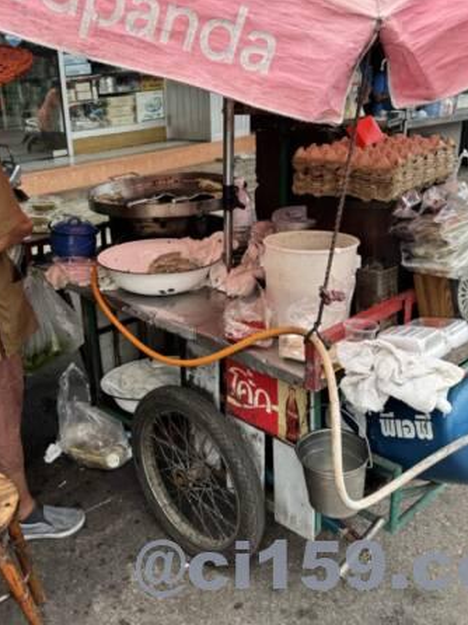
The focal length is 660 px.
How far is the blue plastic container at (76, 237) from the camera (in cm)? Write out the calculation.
Edge pixels: (49, 239), (97, 239)
Real size ≈ 22.4 cm
Size in the image = 97 - 49 = 48 px
Depth = focal length · real size / size in the image = 660 · 22.4 / 48 = 308.0 cm
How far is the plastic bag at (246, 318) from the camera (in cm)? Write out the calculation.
Edge pixels: (223, 323), (269, 310)
Real size ≈ 17.0 cm
Size in the image = √((269 - 223)² + (323 - 310)²) = 48 px
Depth = focal length · real size / size in the image = 660 · 17.0 / 48 = 233.8 cm
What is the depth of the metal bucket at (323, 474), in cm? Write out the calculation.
Edge pixels: (328, 428), (328, 517)
Real size ≈ 26.2 cm
Size in the image = 517 - 428 = 89 px
Depth = focal length · real size / size in the image = 660 · 26.2 / 89 = 194.3 cm
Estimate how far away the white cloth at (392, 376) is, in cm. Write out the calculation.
Edge pixels: (343, 374), (465, 374)
Real size ≈ 35.4 cm
Size in the image = 465 - 343 = 122 px
Depth = focal length · real size / size in the image = 660 · 35.4 / 122 = 191.5 cm
